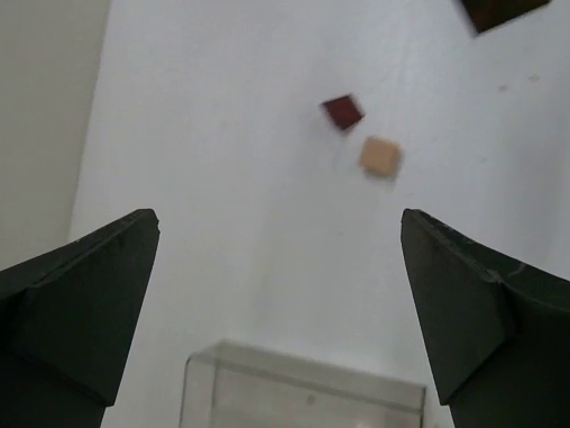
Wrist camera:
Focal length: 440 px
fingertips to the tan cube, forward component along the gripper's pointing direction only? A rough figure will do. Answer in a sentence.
I'd say 19 centimetres.
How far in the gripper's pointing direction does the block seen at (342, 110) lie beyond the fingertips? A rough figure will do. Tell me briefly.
The block seen at (342, 110): 25 centimetres.
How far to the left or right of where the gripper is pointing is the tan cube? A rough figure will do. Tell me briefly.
9 centimetres right, roughly.
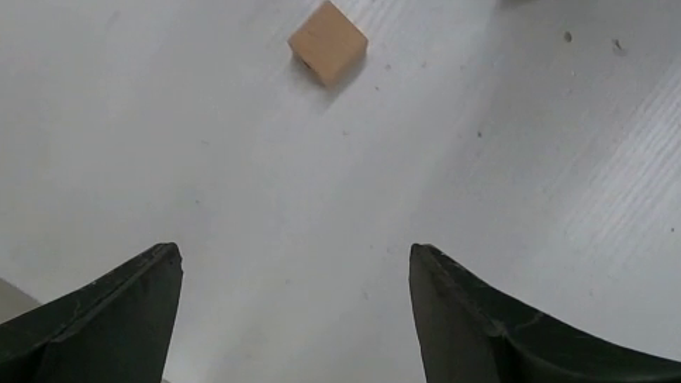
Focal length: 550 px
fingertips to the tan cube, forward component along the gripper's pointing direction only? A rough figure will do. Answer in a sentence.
I'd say 15 centimetres.
